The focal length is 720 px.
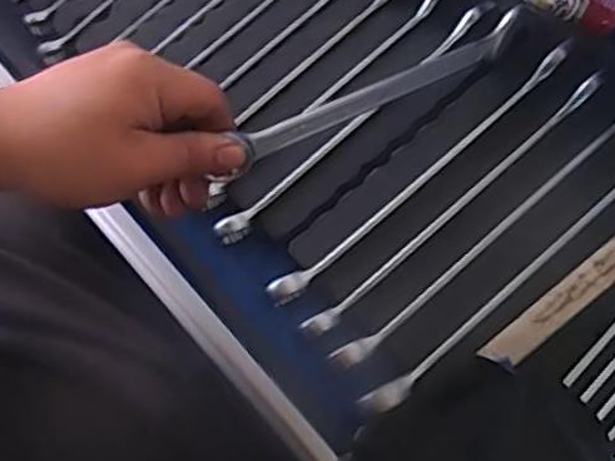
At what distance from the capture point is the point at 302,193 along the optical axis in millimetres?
483

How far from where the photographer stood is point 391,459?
413 millimetres

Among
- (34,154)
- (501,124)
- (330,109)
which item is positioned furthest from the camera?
(501,124)

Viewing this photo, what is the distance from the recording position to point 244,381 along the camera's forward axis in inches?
17.11

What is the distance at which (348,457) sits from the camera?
425 millimetres

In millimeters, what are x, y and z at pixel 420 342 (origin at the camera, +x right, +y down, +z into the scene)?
(71, 71, 450)

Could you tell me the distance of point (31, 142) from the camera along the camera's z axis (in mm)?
340

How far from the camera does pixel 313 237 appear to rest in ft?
1.561

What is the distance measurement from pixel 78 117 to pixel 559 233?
0.291 metres

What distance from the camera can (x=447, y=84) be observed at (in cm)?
48.2

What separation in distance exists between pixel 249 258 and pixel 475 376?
164 mm

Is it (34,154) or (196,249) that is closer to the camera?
(34,154)

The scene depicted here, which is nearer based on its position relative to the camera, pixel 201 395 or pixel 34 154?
pixel 34 154

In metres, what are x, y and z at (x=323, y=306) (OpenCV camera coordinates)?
(0.011, 0.049, 0.463)

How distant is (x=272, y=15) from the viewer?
504mm

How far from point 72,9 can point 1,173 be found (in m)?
0.216

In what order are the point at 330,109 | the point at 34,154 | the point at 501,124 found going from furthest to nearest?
the point at 501,124
the point at 330,109
the point at 34,154

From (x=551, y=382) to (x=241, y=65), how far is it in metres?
0.288

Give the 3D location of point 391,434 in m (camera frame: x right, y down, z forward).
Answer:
(0.050, 0.121, 0.426)

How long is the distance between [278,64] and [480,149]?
148 millimetres

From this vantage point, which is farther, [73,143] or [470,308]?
[470,308]

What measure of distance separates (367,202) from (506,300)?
0.360 feet

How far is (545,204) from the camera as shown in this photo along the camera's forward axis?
459mm
